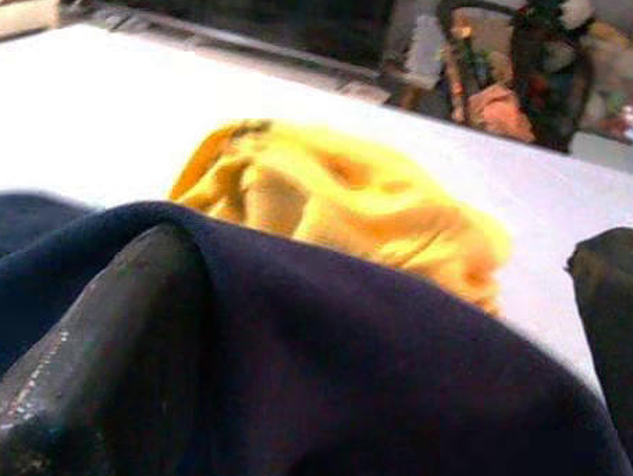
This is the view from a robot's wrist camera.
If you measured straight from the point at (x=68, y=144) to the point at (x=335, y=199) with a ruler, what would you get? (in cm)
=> 32.7 cm.
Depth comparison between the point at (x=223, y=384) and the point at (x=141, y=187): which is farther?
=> The point at (x=141, y=187).
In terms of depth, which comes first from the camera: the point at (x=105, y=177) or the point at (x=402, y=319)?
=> The point at (x=402, y=319).
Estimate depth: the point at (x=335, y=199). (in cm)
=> 20.1 cm.
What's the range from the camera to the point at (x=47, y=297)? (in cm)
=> 10.5 cm.
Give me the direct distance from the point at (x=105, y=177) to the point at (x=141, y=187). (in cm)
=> 2.7 cm.
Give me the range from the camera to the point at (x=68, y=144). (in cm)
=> 45.2 cm.
